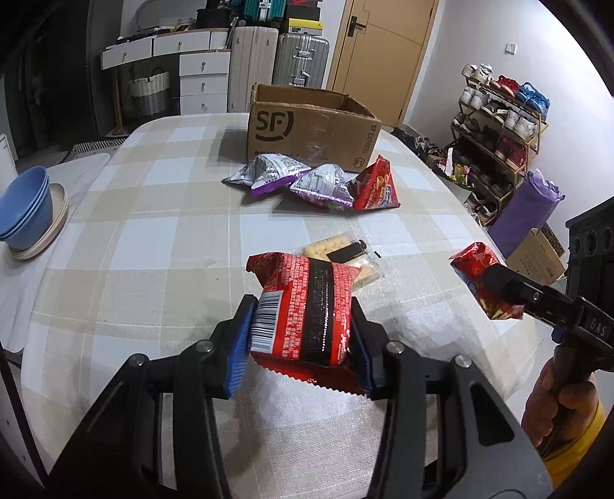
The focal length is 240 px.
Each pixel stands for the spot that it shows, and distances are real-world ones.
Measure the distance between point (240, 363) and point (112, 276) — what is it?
9.01 inches

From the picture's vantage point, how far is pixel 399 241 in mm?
308

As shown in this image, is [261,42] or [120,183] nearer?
[120,183]

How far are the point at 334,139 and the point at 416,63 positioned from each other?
3199 millimetres

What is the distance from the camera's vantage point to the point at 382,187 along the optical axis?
1.081 feet

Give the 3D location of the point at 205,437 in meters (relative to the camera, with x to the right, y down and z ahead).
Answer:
(-0.023, 0.046, 0.039)

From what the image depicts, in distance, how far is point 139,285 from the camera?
0.667ft

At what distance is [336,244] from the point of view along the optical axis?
0.266 m

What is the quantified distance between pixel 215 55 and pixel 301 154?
1743mm

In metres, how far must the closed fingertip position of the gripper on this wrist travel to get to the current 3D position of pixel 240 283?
0.115

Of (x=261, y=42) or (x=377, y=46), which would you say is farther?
(x=377, y=46)

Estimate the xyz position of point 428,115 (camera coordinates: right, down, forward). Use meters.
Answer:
(1.665, -1.700, 2.462)

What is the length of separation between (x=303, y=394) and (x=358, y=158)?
0.391 m

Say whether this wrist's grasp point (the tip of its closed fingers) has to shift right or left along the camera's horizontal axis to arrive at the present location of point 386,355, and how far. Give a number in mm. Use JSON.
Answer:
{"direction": "right", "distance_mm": 30}

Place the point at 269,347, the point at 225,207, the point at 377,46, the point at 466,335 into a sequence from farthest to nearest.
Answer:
the point at 377,46 > the point at 225,207 > the point at 466,335 > the point at 269,347

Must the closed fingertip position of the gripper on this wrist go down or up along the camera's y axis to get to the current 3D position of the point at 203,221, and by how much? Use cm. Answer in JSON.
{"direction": "up", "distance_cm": 6.4}

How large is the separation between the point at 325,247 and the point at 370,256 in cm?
5.6

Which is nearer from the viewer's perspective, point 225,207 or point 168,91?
point 225,207

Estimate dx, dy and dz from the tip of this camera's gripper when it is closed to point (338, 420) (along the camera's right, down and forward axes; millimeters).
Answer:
(30, 109, 22)

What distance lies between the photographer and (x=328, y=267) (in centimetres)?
11.7

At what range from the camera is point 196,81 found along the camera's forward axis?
4.798 feet

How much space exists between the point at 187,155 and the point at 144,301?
0.315m

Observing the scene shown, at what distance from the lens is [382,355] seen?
73 mm

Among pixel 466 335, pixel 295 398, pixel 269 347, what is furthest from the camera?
pixel 466 335

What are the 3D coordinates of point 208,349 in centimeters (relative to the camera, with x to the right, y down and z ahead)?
(-3.3, 3.7, 7.3)

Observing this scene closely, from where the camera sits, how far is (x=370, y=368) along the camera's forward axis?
0.226 feet

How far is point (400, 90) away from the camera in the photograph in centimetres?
248.7
